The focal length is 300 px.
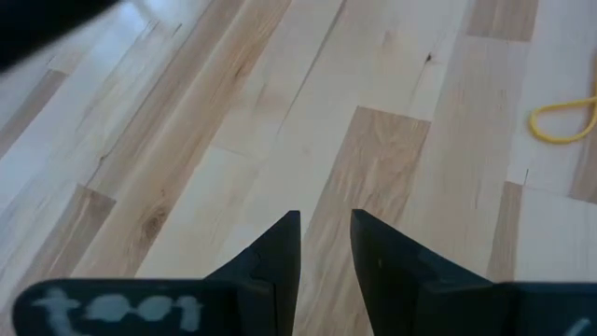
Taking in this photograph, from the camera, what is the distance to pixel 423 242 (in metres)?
0.155

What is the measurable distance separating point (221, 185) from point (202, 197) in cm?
1.4

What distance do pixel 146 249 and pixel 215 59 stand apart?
15.3cm

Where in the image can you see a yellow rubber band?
(564, 121)

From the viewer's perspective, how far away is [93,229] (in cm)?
20.0

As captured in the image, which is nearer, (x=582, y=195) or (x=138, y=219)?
(x=582, y=195)

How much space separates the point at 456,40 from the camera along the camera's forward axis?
0.204 m

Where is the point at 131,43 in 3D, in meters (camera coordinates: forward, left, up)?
(0.277, 0.157, 0.118)

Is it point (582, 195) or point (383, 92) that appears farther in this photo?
point (383, 92)

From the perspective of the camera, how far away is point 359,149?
18.4 cm

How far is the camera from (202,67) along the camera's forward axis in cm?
24.3

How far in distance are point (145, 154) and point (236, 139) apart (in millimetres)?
70

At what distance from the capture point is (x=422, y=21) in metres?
0.217

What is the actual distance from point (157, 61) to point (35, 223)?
0.506 feet

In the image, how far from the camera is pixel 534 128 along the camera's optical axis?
0.166 metres

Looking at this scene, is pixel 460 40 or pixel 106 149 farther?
pixel 106 149

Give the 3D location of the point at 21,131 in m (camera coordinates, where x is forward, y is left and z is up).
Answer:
(0.257, 0.240, 0.035)

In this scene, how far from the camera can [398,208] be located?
0.165m
